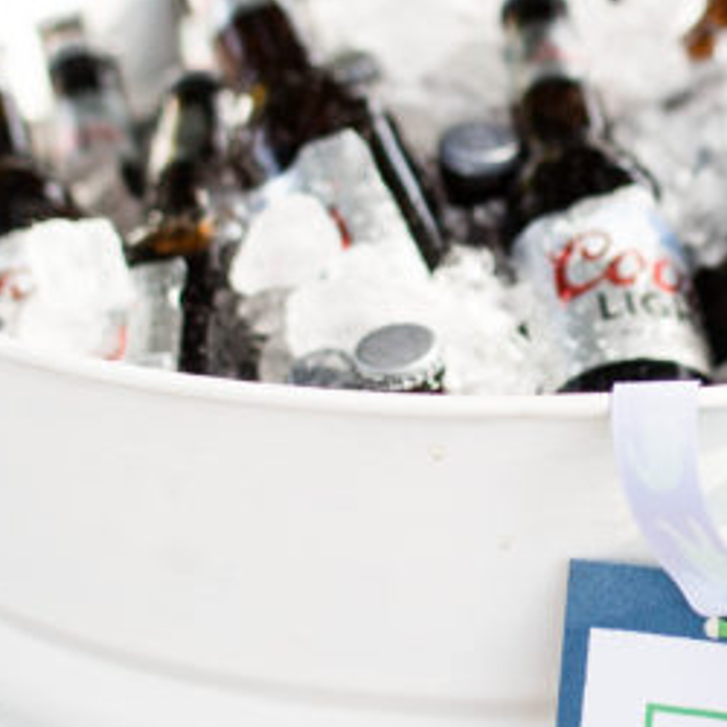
width across the coors light label at (609, 286): 6.7 centimetres.
the coors light label at (609, 286)–the beer bottle at (588, 225) distance: 2.9 centimetres.
depth to the coors light label at (609, 286): 86.0 centimetres.
